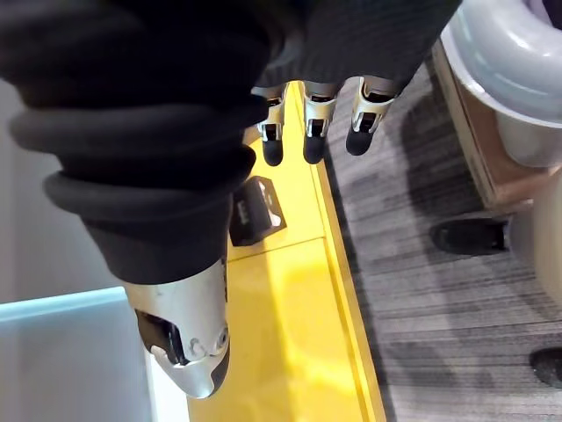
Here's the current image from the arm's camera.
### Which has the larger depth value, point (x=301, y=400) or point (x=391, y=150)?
point (x=391, y=150)

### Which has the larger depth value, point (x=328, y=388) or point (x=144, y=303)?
point (x=328, y=388)

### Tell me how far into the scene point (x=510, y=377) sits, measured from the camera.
47.9 cm

